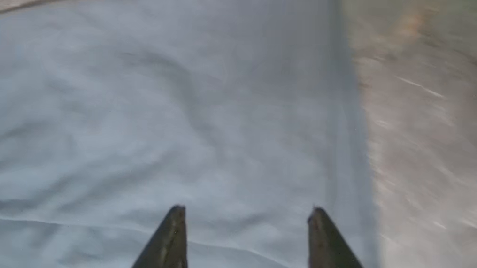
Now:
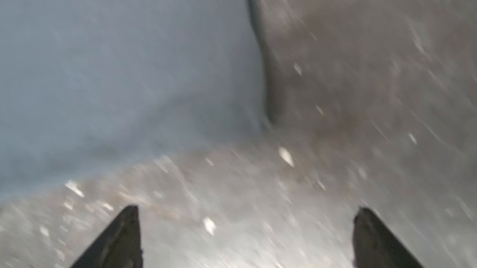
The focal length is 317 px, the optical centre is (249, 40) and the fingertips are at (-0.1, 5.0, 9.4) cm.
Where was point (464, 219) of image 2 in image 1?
out of view
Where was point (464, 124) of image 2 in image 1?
[397, 223]
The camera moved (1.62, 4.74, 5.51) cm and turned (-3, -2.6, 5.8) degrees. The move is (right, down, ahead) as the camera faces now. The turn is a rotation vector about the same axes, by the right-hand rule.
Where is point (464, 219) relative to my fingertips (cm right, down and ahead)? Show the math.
Same point in image 1: out of view, so can't triangulate
Depth by eye ≈ 12.4 cm
Right of the camera ≈ 8.5 cm
Down from the camera ≈ 6.6 cm
Offset = (right, down, depth) − fingertips = (8.5, 6.6, 12.4) − (-0.1, 5.0, 9.4) = (8.6, 1.6, 3.0) cm
Between the fingers? no
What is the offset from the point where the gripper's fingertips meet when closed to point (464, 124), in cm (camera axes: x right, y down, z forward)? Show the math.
Same point in image 1: (397, 223)
Lens distortion: small, but non-square pixels can throw off triangulation
Depth by eye ≈ 12.7 cm
Right of the camera ≈ 8.6 cm
Down from the camera ≈ 3.2 cm
Offset = (right, down, depth) − fingertips = (8.6, 3.2, 12.7) − (-0.1, 5.0, 9.4) = (8.7, -1.8, 3.3) cm
Between the fingers? no
